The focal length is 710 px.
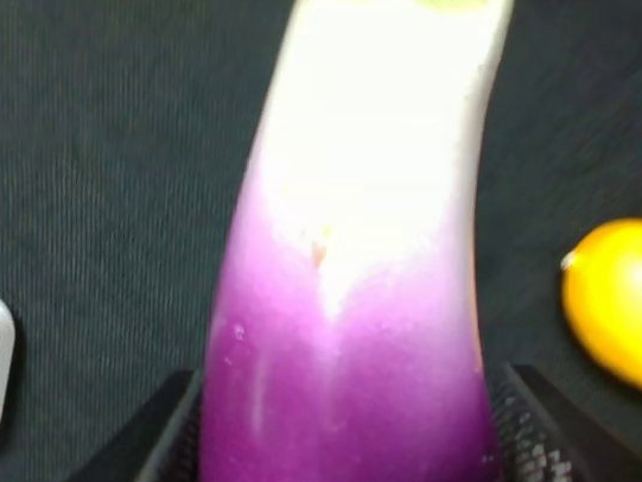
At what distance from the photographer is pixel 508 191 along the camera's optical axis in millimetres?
287

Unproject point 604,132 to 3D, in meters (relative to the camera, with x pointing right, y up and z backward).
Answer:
(0.113, 0.043, -0.285)

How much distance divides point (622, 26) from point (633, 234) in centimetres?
8.4

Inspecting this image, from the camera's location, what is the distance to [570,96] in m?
0.28

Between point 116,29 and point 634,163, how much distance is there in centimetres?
20.8

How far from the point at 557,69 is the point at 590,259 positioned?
76mm

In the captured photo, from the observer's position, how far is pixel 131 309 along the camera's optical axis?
0.28 metres

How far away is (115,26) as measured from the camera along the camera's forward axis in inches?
10.56

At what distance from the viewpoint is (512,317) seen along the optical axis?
29.5 centimetres

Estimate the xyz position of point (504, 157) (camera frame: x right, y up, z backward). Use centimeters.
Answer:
(7.3, 3.3, -28.5)

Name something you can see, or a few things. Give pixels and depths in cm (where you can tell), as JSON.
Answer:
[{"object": "mango", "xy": [641, 306], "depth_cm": 25.0}, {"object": "eggplant", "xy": [350, 306]}]

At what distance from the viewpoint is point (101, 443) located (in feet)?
0.33

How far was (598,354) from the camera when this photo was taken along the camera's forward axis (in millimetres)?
271

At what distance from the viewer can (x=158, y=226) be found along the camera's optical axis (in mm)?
281

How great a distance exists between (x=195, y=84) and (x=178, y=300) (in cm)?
8.5
